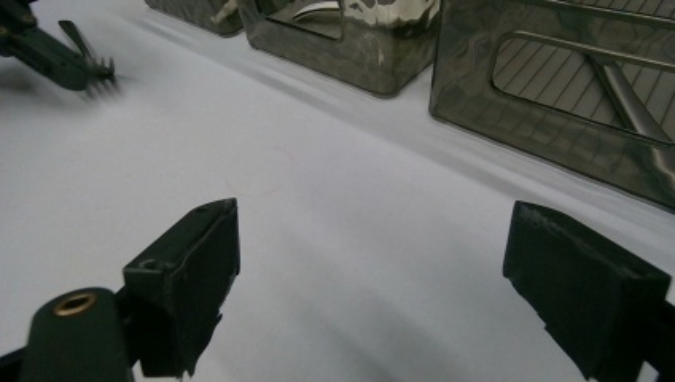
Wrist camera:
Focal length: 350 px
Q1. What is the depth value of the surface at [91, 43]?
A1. About 33.8 centimetres.

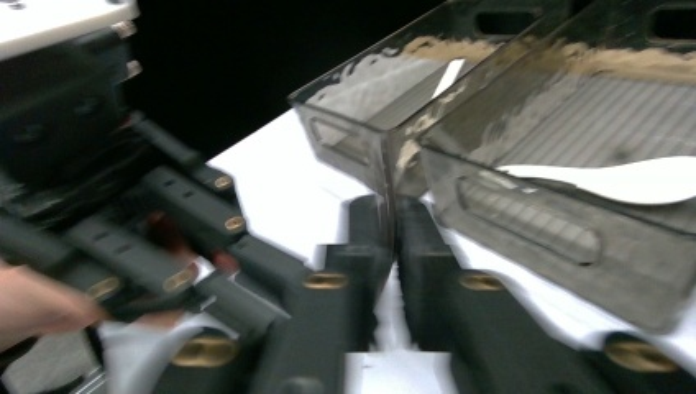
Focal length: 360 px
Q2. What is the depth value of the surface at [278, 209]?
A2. About 36.2 centimetres.

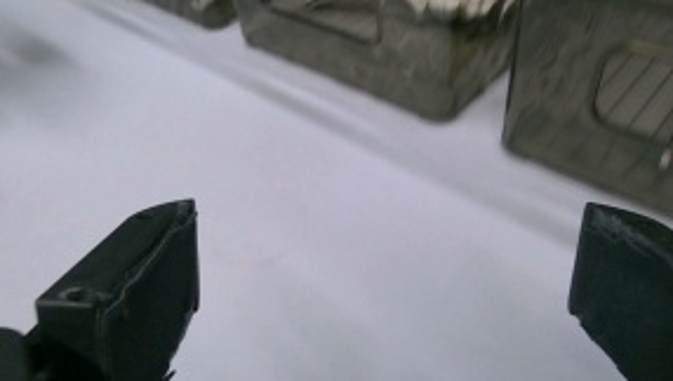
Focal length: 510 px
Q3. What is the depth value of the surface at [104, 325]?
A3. About 6.1 centimetres.

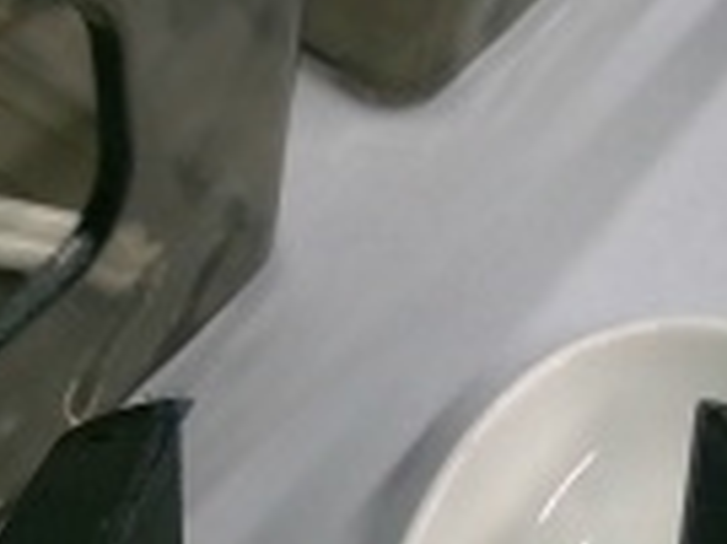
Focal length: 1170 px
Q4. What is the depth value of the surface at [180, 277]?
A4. About 13.1 centimetres.

